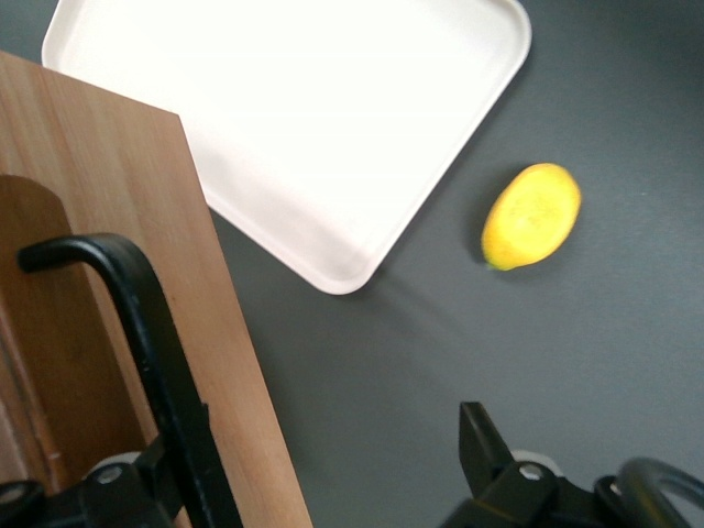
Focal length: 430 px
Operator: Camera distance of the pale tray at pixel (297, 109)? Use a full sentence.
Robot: The estimated depth of the pale tray at pixel (297, 109) from the camera is 14.3 in.
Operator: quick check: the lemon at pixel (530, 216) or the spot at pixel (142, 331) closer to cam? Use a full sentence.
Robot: Looking at the lemon at pixel (530, 216) and the spot at pixel (142, 331), the camera sits closer to the spot at pixel (142, 331).
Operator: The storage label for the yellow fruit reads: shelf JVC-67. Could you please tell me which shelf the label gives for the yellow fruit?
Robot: The label gives shelf JVC-67.
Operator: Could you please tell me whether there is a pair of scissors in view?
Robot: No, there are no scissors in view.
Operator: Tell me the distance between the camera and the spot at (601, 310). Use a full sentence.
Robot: In camera coordinates, the spot at (601, 310) has a depth of 13.4 in.
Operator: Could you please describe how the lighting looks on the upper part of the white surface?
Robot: Very bright and overexposed.
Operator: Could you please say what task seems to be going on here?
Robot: The gripper may be about to pick up the yellow fruit, perhaps to place it on the white tray.
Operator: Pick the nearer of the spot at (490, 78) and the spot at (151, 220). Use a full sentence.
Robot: Between the spot at (490, 78) and the spot at (151, 220), the one closer to the camera is the spot at (151, 220).
